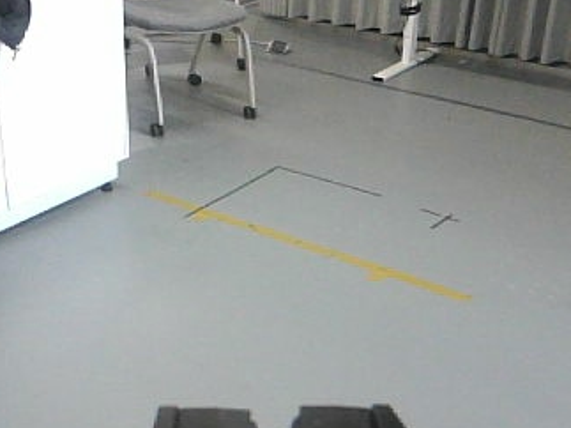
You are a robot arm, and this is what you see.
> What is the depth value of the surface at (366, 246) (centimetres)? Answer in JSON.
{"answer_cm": 249.2}
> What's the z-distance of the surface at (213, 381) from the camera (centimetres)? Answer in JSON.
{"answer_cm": 187.6}
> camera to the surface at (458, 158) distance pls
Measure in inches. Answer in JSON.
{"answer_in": 125.3}
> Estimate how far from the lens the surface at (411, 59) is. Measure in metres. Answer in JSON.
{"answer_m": 4.221}
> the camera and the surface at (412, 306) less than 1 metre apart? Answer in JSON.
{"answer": false}
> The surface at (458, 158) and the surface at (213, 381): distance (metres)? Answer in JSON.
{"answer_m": 1.624}
